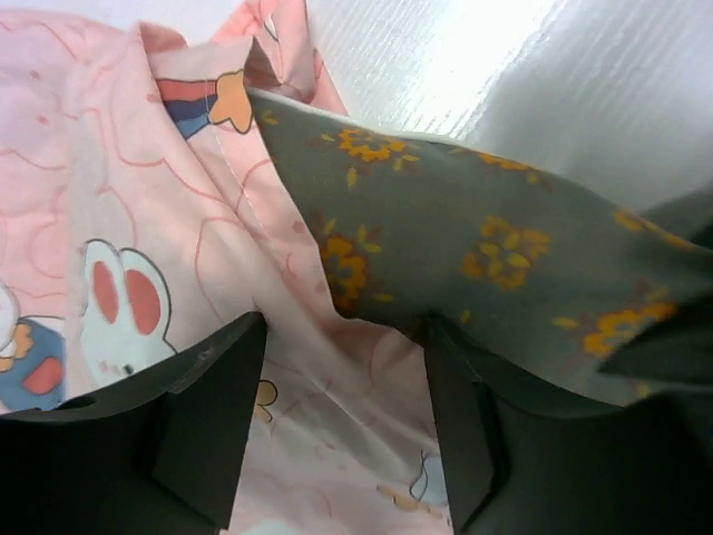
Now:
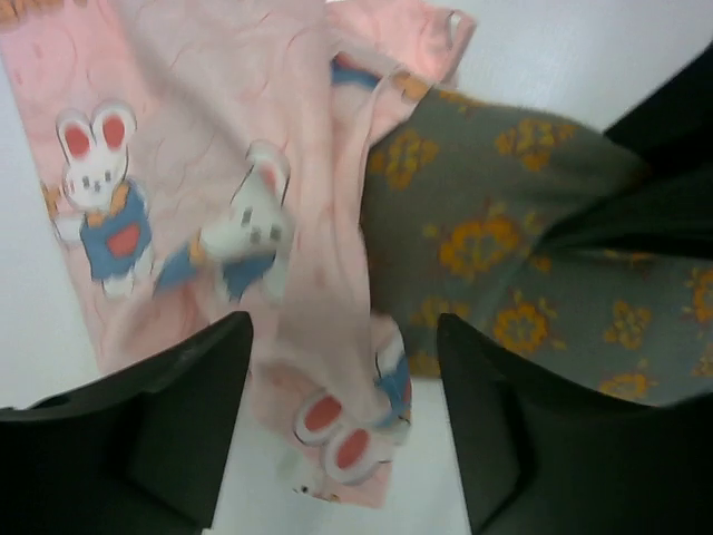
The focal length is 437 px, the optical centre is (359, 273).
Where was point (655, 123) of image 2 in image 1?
moved
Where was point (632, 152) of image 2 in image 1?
moved
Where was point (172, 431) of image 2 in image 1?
on the gripper
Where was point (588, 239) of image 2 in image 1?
moved
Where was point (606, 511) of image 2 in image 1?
on the gripper
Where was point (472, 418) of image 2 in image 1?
on the gripper
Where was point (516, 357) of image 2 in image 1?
on the gripper
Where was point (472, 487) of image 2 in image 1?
on the gripper
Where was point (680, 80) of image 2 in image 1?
moved
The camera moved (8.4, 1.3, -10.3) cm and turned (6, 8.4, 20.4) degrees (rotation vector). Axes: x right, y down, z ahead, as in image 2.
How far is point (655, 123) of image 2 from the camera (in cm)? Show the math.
Same point in image 1: it moved, so can't triangulate
Depth by eye: about 11.1 cm
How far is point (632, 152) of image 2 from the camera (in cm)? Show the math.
Same point in image 1: it moved, so can't triangulate
Depth by eye: about 12.0 cm
